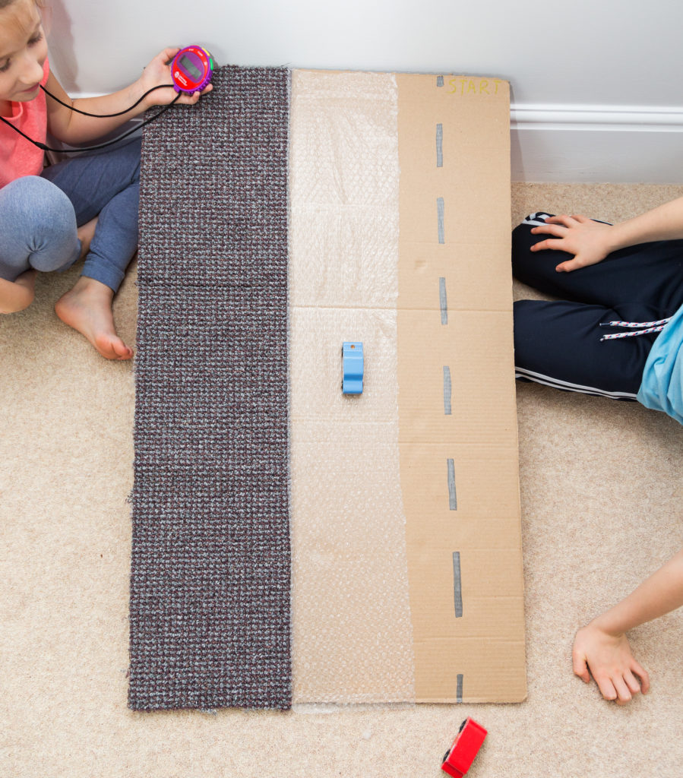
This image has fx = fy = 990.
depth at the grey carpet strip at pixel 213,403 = 1.45 meters.
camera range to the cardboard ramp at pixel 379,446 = 1.46 meters.
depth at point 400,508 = 1.45 meters.
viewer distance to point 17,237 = 1.40 meters.
